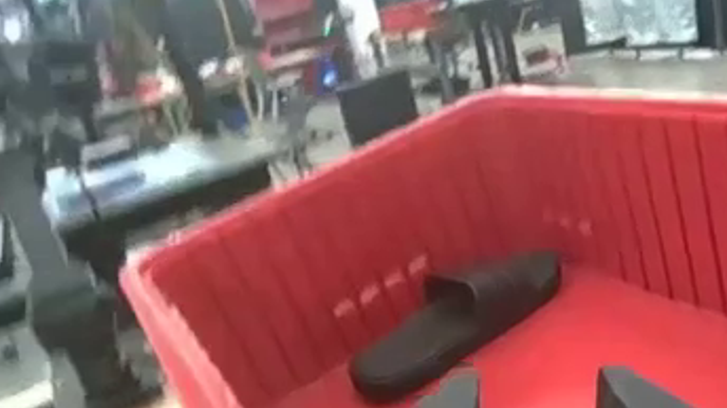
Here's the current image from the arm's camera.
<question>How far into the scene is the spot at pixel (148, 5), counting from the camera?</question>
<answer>Around 166.7 centimeters.</answer>
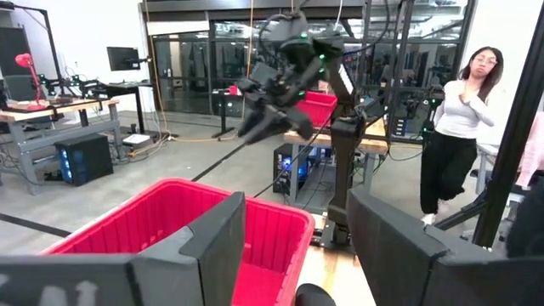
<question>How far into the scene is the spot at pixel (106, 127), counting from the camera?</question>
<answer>Around 355.5 centimeters.</answer>
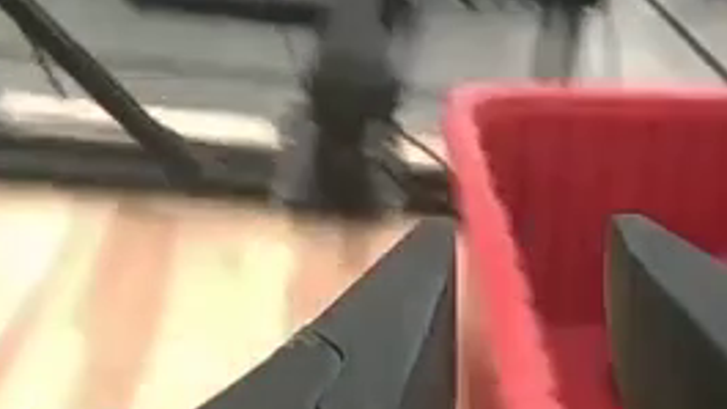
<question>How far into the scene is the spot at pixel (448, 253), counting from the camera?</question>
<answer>Around 9.4 centimeters.</answer>
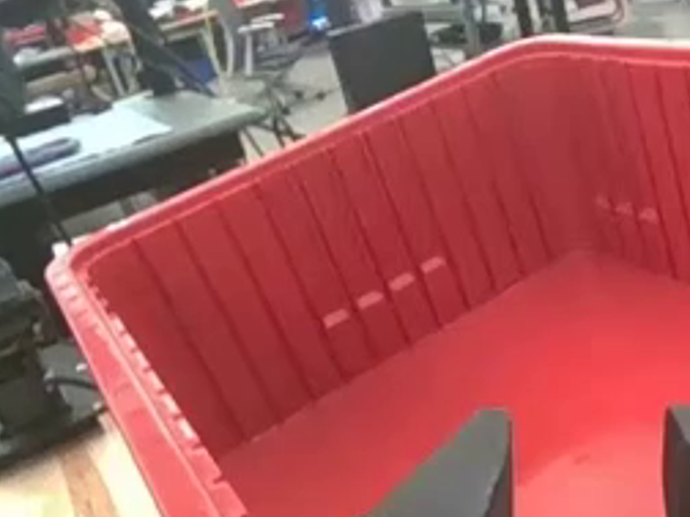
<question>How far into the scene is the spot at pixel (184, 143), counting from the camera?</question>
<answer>Around 132.2 centimeters.</answer>
